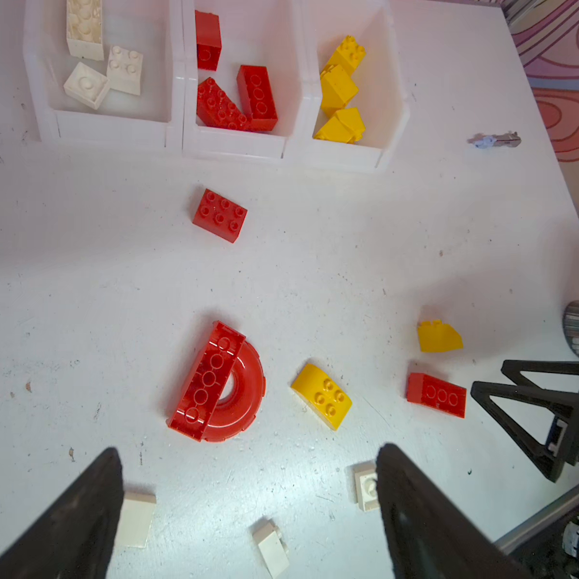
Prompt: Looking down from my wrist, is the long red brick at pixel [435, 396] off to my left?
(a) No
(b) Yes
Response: a

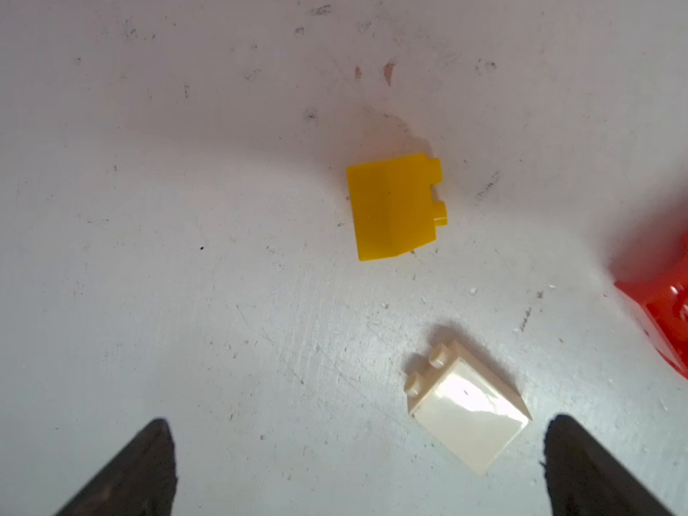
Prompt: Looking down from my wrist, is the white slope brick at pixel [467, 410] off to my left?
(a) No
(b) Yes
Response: a

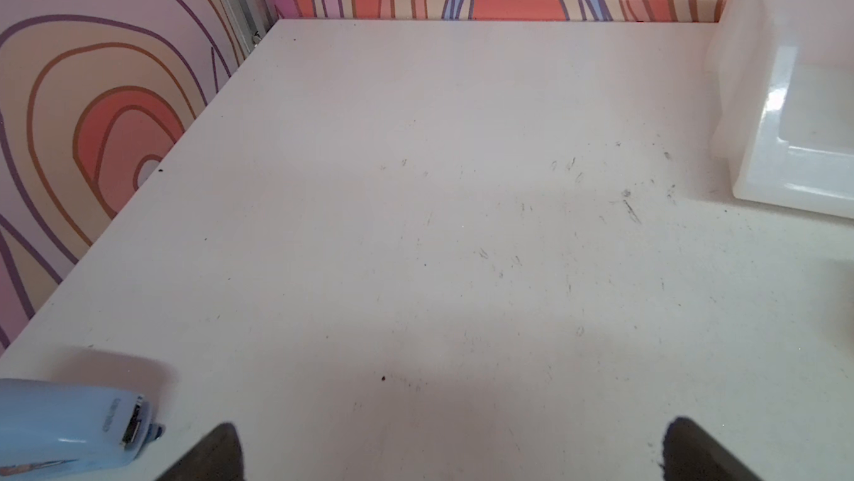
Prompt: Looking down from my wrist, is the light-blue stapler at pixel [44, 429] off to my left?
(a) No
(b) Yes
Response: b

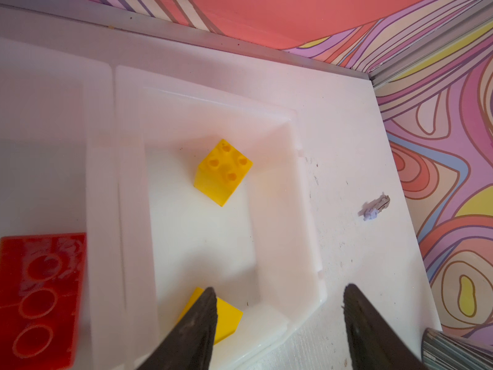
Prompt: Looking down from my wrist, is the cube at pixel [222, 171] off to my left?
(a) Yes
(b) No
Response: a

